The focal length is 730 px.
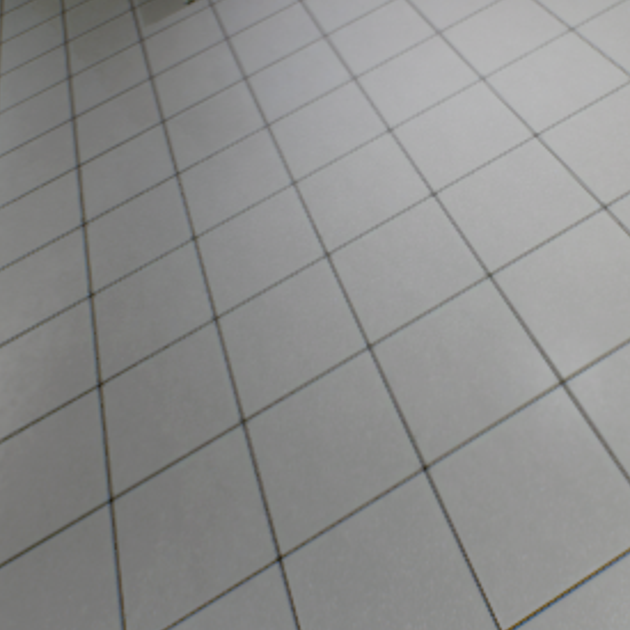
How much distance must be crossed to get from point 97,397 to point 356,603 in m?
1.37

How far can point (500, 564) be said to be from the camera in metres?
2.15

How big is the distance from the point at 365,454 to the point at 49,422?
4.39ft

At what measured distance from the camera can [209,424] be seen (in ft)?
9.32

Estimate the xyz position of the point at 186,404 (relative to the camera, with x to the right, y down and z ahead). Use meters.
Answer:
(-0.44, 0.29, 2.93)

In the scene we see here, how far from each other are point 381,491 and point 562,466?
0.56 metres

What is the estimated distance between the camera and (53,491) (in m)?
2.98

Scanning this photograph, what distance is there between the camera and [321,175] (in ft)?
10.9

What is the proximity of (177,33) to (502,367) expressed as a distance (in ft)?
10.7

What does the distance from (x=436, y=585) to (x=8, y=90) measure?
14.0 ft

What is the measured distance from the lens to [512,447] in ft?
7.54

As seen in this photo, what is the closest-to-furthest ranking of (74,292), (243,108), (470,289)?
(470,289) → (74,292) → (243,108)

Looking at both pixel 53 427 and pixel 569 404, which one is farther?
pixel 53 427

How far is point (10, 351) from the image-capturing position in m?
3.51

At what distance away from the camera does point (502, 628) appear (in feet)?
6.82

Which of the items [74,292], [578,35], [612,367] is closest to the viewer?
[612,367]

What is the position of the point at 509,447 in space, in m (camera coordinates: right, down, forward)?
(0.60, 0.39, 2.30)

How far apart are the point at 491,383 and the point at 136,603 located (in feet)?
4.14

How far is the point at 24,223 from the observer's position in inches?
159

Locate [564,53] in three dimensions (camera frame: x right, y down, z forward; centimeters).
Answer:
(115, -119, 308)

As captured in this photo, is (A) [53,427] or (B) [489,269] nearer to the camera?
(B) [489,269]

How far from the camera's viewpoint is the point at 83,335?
11.1 feet

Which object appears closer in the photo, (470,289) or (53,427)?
(470,289)
